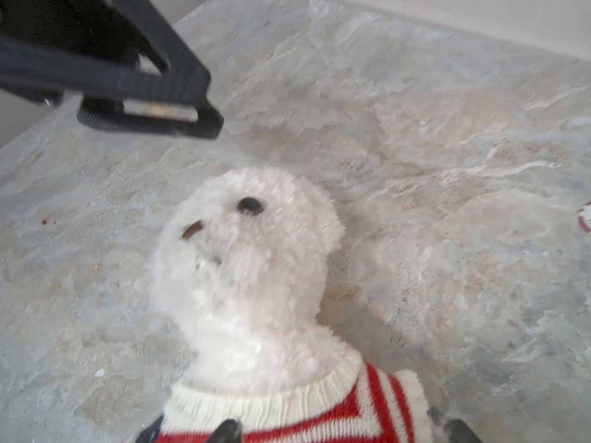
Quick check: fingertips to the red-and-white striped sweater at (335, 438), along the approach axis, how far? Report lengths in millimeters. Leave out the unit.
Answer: 37
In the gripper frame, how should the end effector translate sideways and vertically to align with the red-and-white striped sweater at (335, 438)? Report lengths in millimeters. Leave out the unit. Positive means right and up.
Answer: (1, -53)
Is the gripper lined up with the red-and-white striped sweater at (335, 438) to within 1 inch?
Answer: No.
